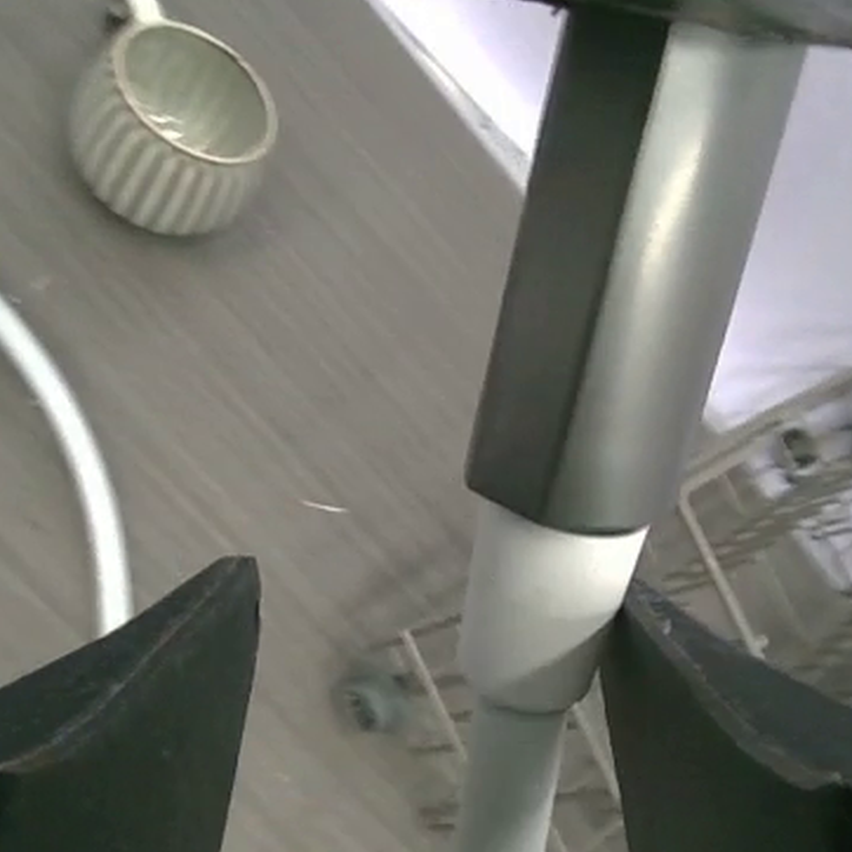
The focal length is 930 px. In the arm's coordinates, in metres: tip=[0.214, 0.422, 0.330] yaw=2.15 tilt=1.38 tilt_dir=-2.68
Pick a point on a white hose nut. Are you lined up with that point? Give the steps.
White hose nut: at (540, 596)
Where the gripper would land if lowered straight down: (421, 588)
Error right in the picture ≈ -0.001 m
Error up in the picture ≈ -0.012 m
Picture right, in the arm's axes = (cos(yaw), sin(yaw)) = (cos(2.15), sin(2.15)) = (-0.547, 0.837)
Picture up, in the arm's axes = (-sin(yaw), cos(yaw)) = (-0.837, -0.547)
Move = error right * picture right + error up * picture up = -0.001 * (-0.547, 0.837) + (-0.012) * (-0.837, -0.547) = (0.011, 0.006) m
Target = tip + move = (0.214, 0.422) + (0.011, 0.006) = (0.225, 0.428) m
Distance to move = sqrt(0.011^2 + 0.006^2) = 0.013 m
Lined up (within 0.02 m)? 0.013 < 0.02, so yes
